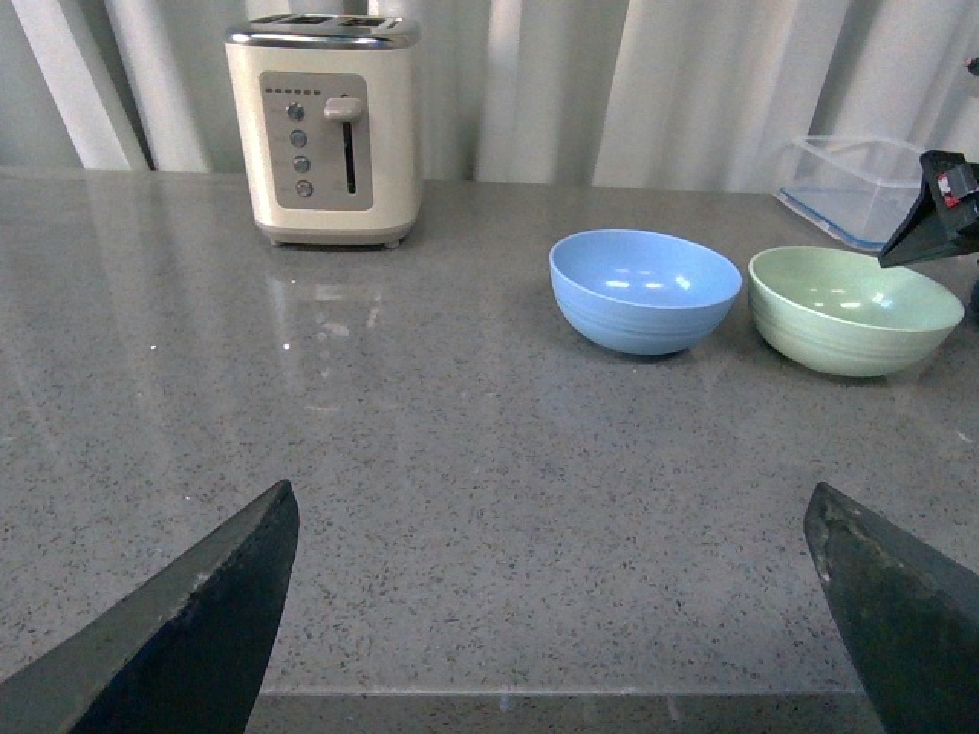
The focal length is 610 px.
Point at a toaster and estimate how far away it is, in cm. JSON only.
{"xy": [325, 132], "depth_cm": 49.4}
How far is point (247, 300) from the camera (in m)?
0.486
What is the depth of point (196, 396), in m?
0.372
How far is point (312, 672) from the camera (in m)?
0.227
